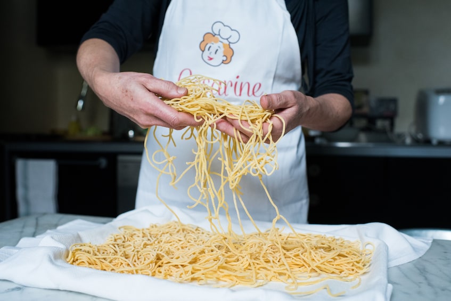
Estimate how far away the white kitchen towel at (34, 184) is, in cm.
217.6
